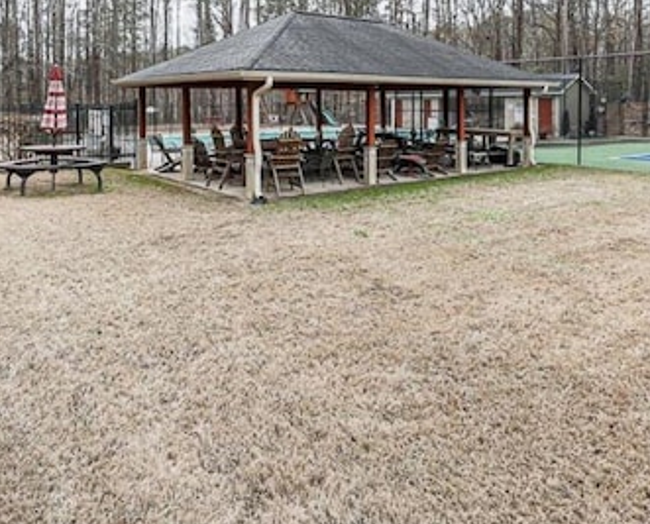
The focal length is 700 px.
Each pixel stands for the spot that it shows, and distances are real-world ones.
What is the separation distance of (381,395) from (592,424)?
3.73ft

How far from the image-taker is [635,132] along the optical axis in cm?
2461

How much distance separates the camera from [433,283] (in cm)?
609

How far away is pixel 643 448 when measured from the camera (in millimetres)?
3101

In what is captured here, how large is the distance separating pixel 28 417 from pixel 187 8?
37763 millimetres

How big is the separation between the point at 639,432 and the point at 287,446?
169 centimetres

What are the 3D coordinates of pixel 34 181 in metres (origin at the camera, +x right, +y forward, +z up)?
(-5.41, 14.17, 1.57)

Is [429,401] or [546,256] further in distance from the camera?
[546,256]

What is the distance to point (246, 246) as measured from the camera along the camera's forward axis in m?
8.01

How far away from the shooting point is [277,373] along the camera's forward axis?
4284mm

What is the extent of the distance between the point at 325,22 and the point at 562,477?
1277cm

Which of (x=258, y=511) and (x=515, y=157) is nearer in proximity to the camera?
(x=258, y=511)

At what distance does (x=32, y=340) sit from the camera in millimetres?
5062

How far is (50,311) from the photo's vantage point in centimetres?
571

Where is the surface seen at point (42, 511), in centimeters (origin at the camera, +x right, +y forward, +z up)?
(-108, 299, -96)

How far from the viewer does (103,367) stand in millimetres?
4510

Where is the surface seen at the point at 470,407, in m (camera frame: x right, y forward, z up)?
(0.78, 3.67, -0.77)

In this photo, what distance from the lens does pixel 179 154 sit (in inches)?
633

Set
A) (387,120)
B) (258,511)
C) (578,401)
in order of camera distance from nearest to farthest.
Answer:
(258,511), (578,401), (387,120)

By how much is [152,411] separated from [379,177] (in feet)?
33.6

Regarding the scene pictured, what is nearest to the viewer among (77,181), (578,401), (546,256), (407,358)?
(578,401)

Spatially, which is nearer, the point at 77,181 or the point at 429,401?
the point at 429,401

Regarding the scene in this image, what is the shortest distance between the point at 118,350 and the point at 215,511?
6.98 feet
